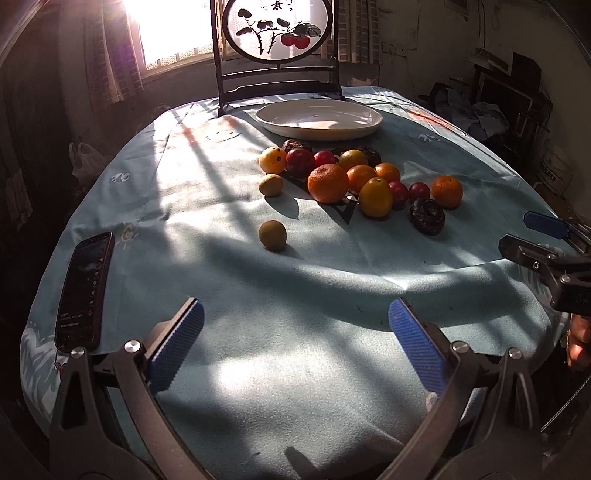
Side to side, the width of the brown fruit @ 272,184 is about 2.8 cm.
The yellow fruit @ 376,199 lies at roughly 21.8 cm from the camera.
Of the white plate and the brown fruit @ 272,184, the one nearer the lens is the brown fruit.
